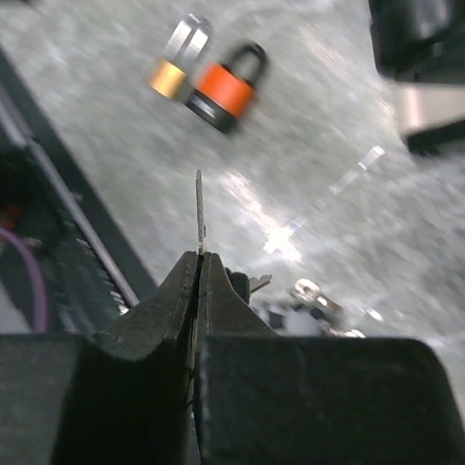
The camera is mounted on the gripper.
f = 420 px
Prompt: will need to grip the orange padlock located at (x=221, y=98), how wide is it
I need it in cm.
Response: 4.4 cm

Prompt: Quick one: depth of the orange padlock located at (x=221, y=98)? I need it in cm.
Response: 32.3 cm

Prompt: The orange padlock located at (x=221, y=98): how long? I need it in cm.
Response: 7.3 cm

